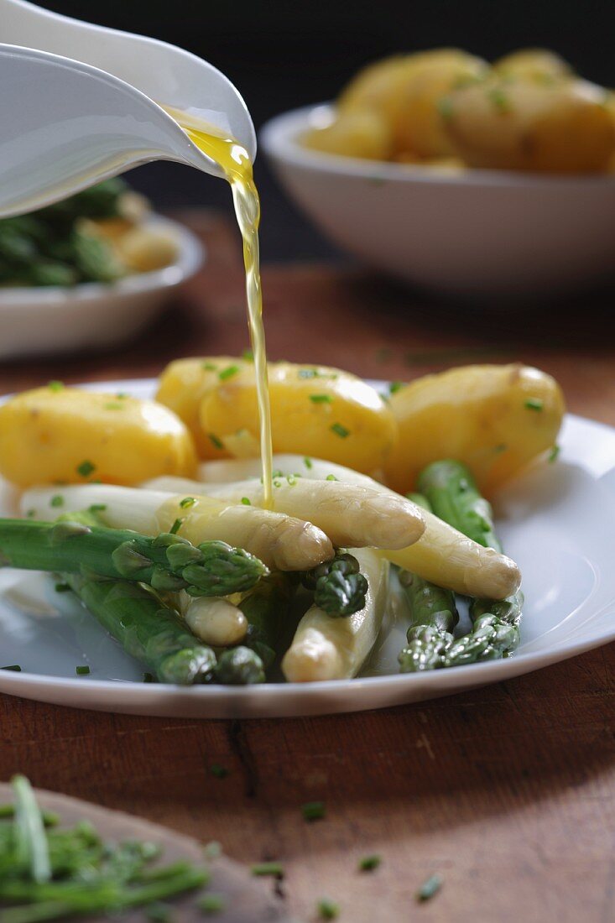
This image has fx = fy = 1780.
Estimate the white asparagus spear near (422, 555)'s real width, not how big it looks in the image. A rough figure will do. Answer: Roughly 0.02 meters.
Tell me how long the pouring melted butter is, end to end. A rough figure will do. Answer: Maybe 0.13 meters.
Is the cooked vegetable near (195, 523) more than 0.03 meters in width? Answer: No.
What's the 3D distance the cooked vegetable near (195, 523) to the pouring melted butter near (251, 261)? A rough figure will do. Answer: They're about 0.09 meters apart.
